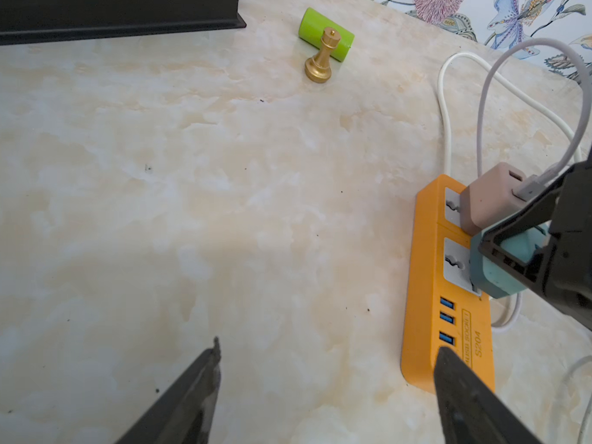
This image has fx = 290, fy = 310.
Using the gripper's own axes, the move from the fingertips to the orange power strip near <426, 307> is 64mm to the right, 57mm down and 80mm forward.
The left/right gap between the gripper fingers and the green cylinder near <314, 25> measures 15mm to the left.
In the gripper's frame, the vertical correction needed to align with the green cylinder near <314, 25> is 105mm up.
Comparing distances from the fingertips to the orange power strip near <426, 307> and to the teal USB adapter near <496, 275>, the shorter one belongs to the orange power strip.
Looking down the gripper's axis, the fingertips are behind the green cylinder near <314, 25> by 291mm.
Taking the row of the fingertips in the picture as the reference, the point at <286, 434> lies below it.
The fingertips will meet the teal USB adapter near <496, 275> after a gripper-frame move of 109mm to the right, 37mm down and 85mm forward.
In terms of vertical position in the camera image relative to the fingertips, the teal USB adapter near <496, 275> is further up.
